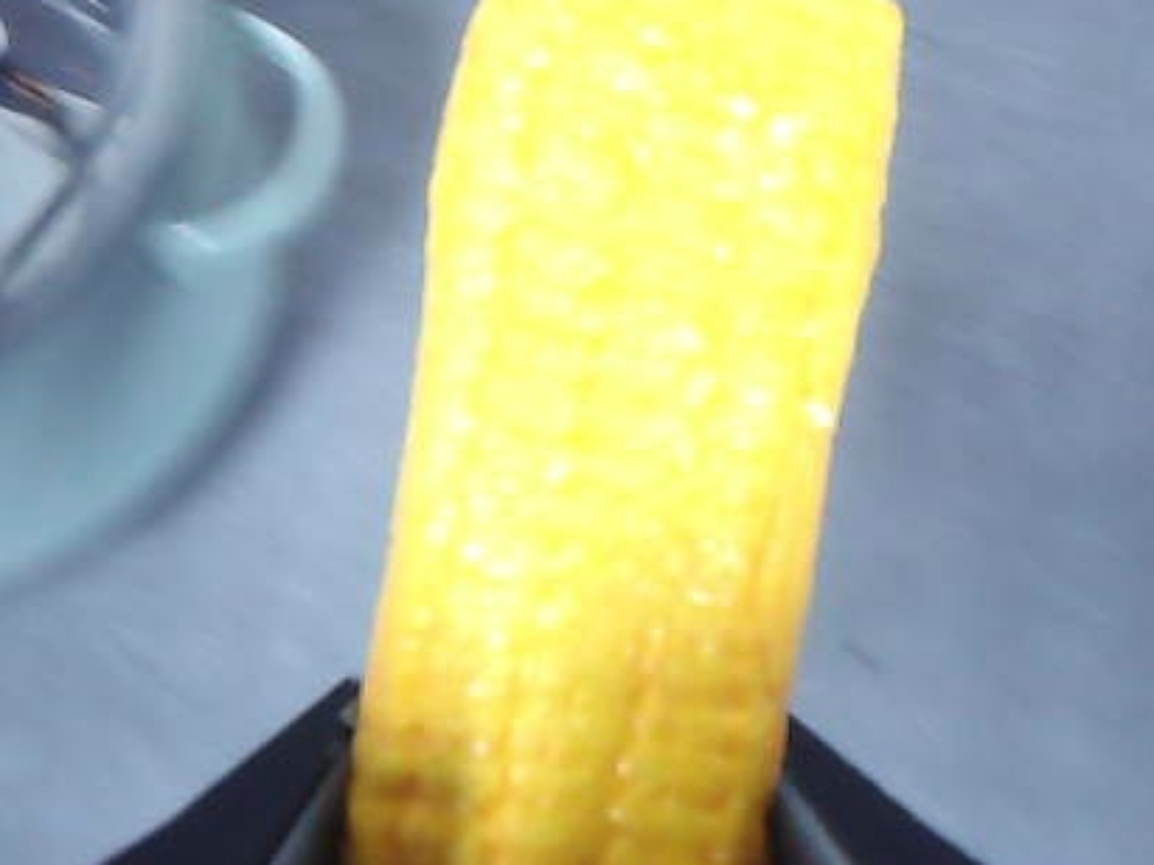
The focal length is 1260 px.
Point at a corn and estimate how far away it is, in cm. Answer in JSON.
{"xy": [621, 473], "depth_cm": 9.5}
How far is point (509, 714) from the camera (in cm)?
9.3
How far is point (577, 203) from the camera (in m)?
0.096
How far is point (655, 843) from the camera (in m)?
0.094
